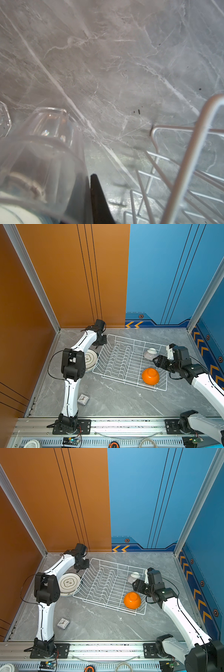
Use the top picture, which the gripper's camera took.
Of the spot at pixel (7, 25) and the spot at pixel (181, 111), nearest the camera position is the spot at pixel (7, 25).
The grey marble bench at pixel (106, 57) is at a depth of 167 mm.
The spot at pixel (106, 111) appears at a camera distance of 171 mm.
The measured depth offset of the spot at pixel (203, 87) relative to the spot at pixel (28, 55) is 70 mm.
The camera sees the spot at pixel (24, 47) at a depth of 136 mm.
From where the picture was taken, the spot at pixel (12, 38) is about 132 mm away.
